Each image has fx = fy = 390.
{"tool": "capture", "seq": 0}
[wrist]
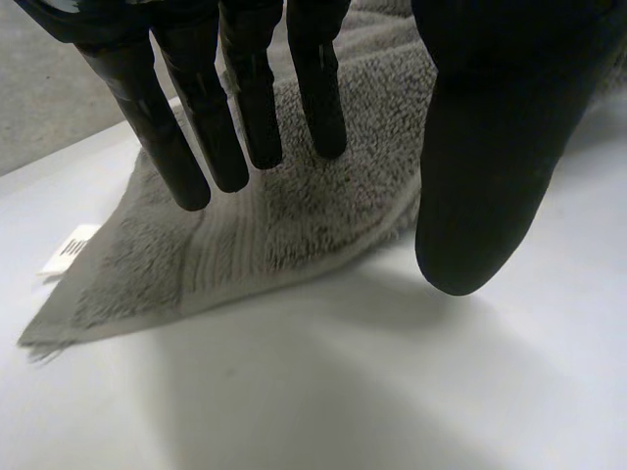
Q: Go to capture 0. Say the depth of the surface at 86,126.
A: 22.1 inches
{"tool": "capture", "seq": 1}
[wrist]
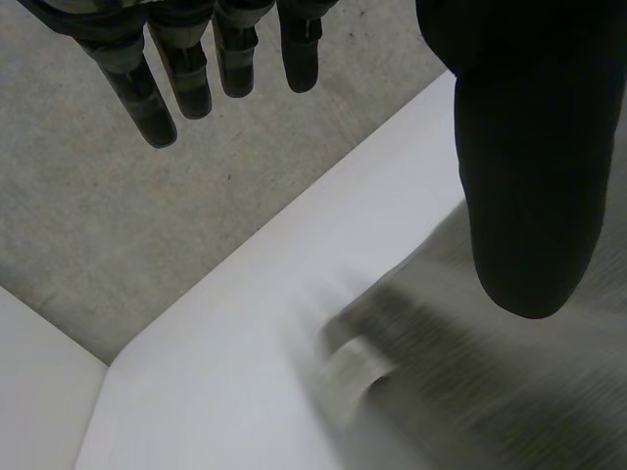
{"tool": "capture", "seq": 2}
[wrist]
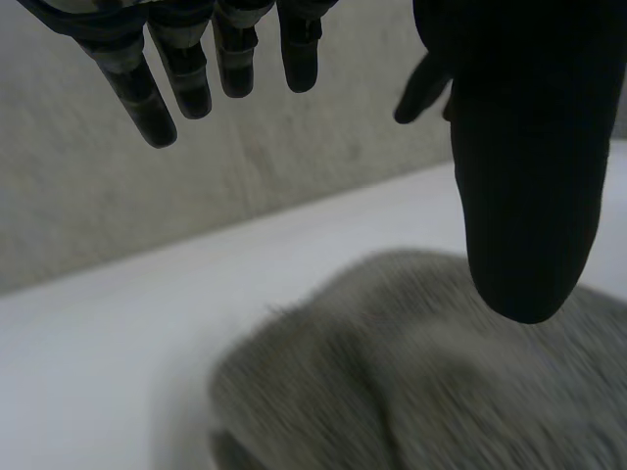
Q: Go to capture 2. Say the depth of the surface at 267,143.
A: 25.6 inches
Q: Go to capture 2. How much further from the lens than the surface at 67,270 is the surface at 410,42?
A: 5.2 inches
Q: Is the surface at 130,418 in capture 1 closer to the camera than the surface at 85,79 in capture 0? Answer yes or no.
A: yes
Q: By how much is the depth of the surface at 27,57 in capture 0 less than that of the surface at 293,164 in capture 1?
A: 6.4 inches
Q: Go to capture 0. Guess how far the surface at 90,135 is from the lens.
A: 22.2 inches
